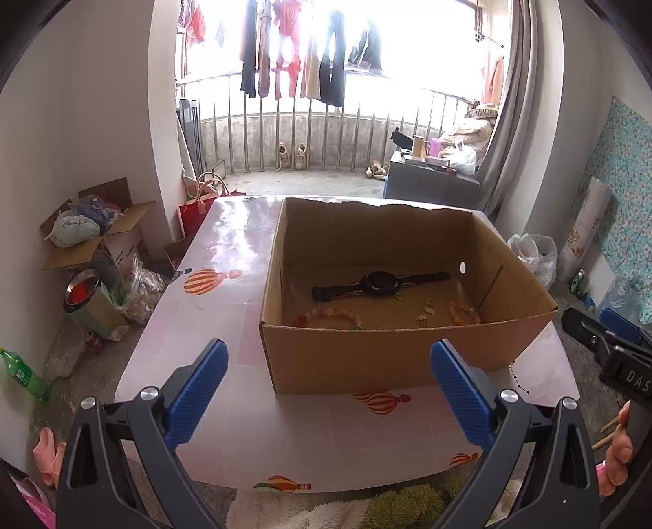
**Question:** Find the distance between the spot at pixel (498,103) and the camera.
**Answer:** 123cm.

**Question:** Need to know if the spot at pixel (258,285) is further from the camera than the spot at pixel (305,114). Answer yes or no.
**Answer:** No.

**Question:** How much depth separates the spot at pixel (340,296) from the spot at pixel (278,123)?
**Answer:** 141cm.

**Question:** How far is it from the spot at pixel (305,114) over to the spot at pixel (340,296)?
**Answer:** 194cm.

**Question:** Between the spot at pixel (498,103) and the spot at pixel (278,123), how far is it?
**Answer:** 179cm.

